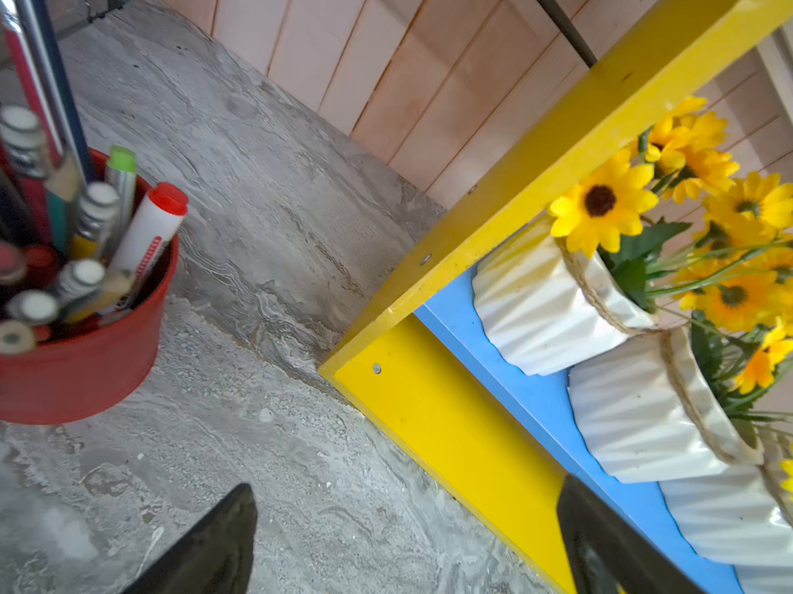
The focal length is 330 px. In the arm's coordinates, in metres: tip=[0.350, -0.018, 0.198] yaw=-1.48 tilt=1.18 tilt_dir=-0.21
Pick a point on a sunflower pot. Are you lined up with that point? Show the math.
Sunflower pot: pixel (556, 312)
Spot straight below the gripper: (247, 528)
Error right in the picture ~ 0.099 m
Error up in the picture ~ 0.090 m
Picture right, in the arm's axes = (cos(yaw), sin(yaw)) = (cos(-1.48), sin(-1.48)) = (0.091, -0.996)
Picture up, in the arm's axes = (-sin(yaw), cos(yaw)) = (0.996, 0.091)
Move = error right * picture right + error up * picture up = 0.099 * (0.091, -0.996) + 0.090 * (0.996, 0.091) = (0.099, -0.090) m
New position = tip + move = (0.350, -0.018) + (0.099, -0.090) = (0.449, -0.108) m
Distance to move = sqrt(0.099**2 + (-0.090)**2) = 0.134 m
Lined up (within 0.02 m)? 0.134 >= 0.02, so no
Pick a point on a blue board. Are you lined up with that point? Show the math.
Blue board: pixel (533, 397)
Spot straight below the gripper: (247, 528)
Error right in the picture ~ 0.133 m
Error up in the picture ~ 0.066 m
Picture right, in the arm's axes = (cos(yaw), sin(yaw)) = (cos(-1.48), sin(-1.48)) = (0.091, -0.996)
Picture up, in the arm's axes = (-sin(yaw), cos(yaw)) = (0.996, 0.091)
Move = error right * picture right + error up * picture up = 0.133 * (0.091, -0.996) + 0.066 * (0.996, 0.091) = (0.078, -0.126) m
New position = tip + move = (0.350, -0.018) + (0.078, -0.126) = (0.428, -0.144) m
Distance to move = sqrt(0.078**2 + (-0.126)**2) = 0.148 m
Lined up (within 0.02 m)? 0.148 >= 0.02, so no
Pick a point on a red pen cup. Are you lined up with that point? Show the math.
Red pen cup: pixel (57, 384)
Spot straight below the gripper: (247, 528)
Error right in the picture ~ -0.108 m
Error up in the picture ~ 0.045 m
Picture right, in the arm's axes = (cos(yaw), sin(yaw)) = (cos(-1.48), sin(-1.48)) = (0.091, -0.996)
Picture up, in the arm's axes = (-sin(yaw), cos(yaw)) = (0.996, 0.091)
Move = error right * picture right + error up * picture up = -0.108 * (0.091, -0.996) + 0.045 * (0.996, 0.091) = (0.035, 0.112) m
New position = tip + move = (0.350, -0.018) + (0.035, 0.112) = (0.385, 0.094) m
Distance to move = sqrt(0.035**2 + 0.112**2) = 0.117 m
Lined up (within 0.02 m)? 0.117 >= 0.02, so no
